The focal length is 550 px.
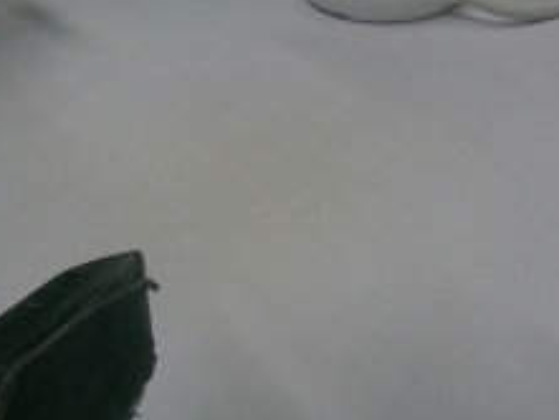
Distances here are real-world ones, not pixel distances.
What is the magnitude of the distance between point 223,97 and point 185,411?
17.8 cm

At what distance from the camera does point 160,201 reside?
0.768 feet

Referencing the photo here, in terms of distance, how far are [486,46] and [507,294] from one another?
0.19 m

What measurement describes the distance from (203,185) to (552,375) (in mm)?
154

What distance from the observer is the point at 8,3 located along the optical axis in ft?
1.38

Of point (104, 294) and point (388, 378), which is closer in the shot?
point (104, 294)

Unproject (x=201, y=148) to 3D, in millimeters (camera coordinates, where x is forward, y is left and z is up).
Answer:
(261, 34, 28)

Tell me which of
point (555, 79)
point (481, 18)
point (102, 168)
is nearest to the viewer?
point (102, 168)

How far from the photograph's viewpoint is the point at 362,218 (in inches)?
8.36

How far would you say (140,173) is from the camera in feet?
0.82

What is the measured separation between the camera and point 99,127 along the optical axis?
11.11 inches

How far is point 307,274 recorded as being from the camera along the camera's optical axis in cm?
19.3

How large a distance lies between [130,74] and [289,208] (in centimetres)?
15.1

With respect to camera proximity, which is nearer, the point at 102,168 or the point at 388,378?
the point at 388,378

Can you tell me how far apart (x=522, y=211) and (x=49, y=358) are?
18.4cm

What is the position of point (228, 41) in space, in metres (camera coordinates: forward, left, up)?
(0.345, 0.029, 0.101)

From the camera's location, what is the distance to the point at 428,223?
0.675 feet

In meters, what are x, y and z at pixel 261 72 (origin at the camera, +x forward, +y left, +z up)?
(0.312, 0.008, 0.075)

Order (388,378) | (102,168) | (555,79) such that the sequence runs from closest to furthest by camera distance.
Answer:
(388,378)
(102,168)
(555,79)

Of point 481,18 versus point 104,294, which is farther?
point 481,18

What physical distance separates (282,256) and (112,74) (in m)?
0.18

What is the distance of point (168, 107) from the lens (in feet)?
0.96

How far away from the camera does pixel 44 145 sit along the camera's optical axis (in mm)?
275
